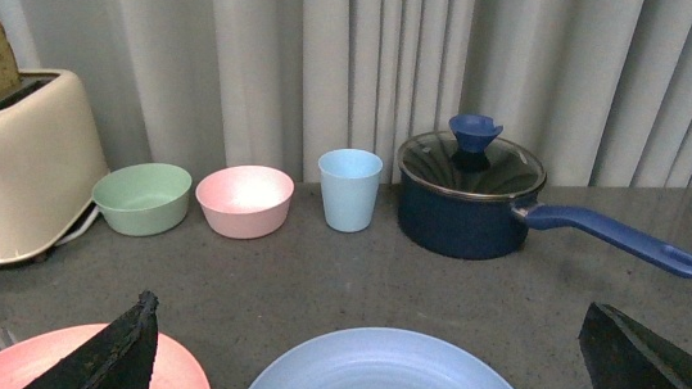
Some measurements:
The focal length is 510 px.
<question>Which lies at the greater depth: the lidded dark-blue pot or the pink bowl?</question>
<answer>The pink bowl is further.</answer>
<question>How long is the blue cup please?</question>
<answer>Approximately 10.4 centimeters.</answer>
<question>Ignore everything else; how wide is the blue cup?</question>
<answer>Probably around 6.6 centimeters.</answer>
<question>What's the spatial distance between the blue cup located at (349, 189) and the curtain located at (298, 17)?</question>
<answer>My estimate is 23.1 centimeters.</answer>
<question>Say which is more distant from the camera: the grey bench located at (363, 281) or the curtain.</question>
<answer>Looks like the curtain.</answer>
